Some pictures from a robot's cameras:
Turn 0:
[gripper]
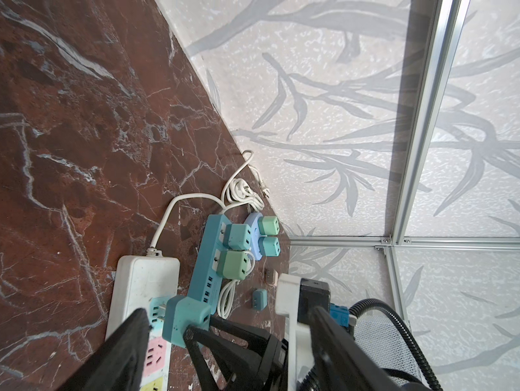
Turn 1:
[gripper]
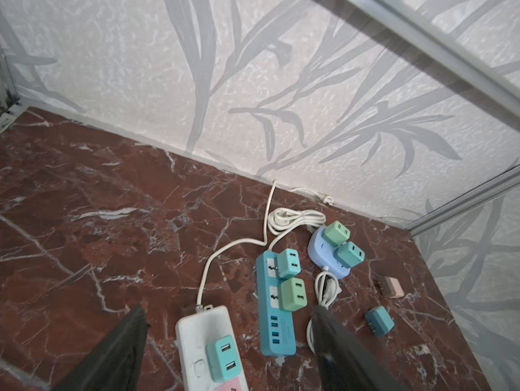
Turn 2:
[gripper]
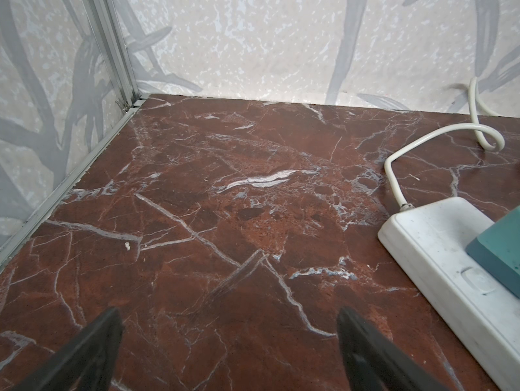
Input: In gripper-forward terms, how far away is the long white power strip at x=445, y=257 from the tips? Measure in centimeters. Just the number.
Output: 6
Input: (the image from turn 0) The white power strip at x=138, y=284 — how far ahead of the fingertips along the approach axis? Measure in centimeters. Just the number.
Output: 12
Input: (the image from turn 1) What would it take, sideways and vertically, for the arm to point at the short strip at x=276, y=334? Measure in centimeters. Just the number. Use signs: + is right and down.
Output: 8, 26
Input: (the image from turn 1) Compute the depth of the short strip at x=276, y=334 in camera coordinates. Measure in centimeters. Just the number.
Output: 36
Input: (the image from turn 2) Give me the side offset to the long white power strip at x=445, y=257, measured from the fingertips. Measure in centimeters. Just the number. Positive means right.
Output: 16
